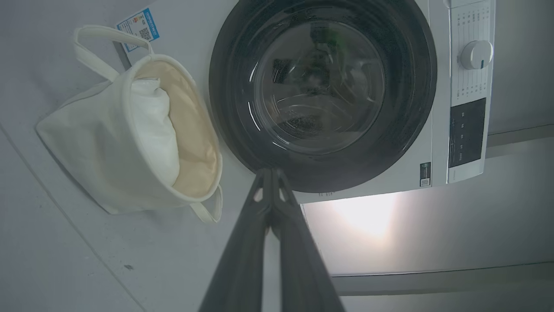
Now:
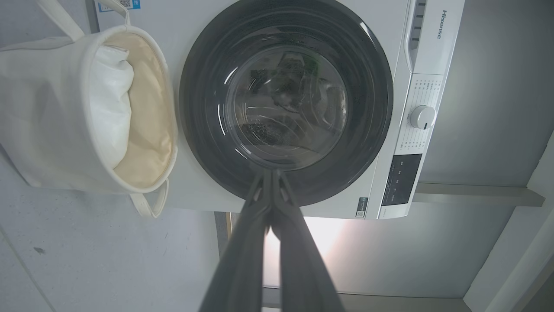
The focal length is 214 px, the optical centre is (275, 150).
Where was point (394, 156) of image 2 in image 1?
[452, 108]
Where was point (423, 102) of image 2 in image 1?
[472, 37]
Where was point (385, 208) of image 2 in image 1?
[454, 170]
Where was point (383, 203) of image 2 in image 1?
[451, 165]
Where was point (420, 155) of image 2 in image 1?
[483, 99]
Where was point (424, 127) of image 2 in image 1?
[481, 66]
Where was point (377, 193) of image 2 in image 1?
[440, 154]
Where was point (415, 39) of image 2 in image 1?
out of view
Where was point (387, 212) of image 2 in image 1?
[457, 174]
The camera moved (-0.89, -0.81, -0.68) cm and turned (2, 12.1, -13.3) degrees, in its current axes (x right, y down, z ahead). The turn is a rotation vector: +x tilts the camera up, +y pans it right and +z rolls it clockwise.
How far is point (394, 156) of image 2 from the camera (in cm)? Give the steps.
Match in image 1: (452, 108)
Lens distortion: too large to triangulate
Estimated depth ≈ 50.2 cm
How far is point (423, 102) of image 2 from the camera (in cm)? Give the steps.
Match in image 1: (472, 37)
Lens distortion: too large to triangulate
Estimated depth ≈ 45.1 cm
